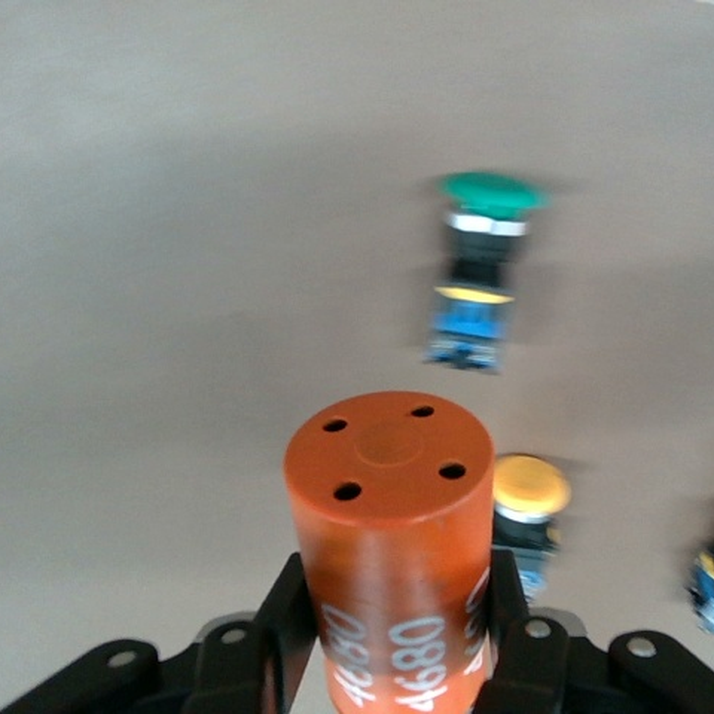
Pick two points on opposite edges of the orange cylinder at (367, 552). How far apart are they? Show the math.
Actual span ~ 4.0 cm
Edges: (301, 552), (490, 552)
Span in the image = 490 - 301 = 189 px
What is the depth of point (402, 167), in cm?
24.2
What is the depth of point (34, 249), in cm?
26.9
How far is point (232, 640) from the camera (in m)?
0.113
